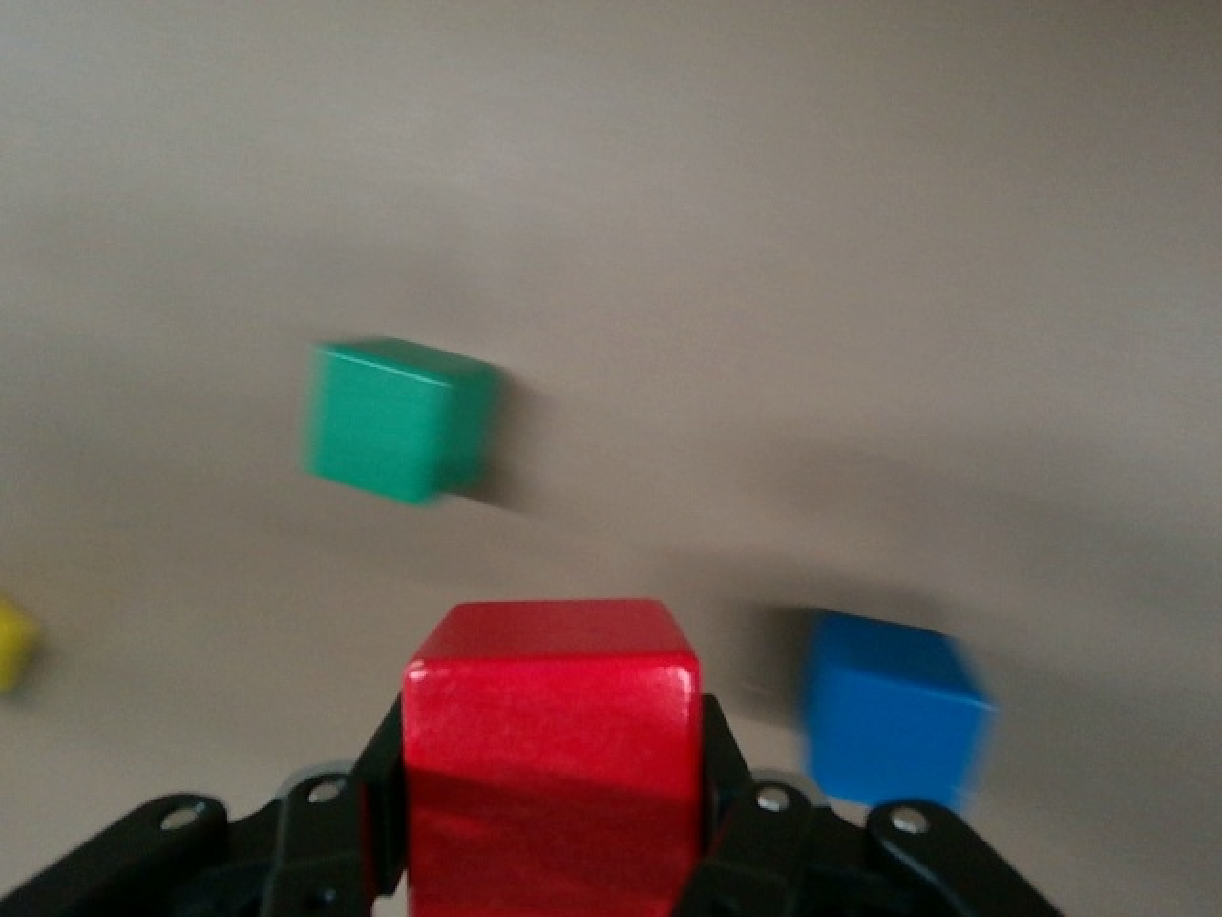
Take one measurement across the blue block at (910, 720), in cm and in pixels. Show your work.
Actual span: about 5.8 cm
Endpoints: (805, 700), (983, 734)
Apparent span = sqrt((983 - 805)^2 + (734 - 700)^2) = 181 px
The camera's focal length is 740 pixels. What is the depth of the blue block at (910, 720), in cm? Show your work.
Depth = focal length * actual span / apparent span = 740 * 5.8 / 181 = 23.7 cm
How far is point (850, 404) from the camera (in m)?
0.268
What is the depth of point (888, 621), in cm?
28.1
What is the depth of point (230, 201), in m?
0.299
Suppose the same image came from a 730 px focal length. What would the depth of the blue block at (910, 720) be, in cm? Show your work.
Depth = focal length * actual span / apparent span = 730 * 5.8 / 181 = 23.4 cm
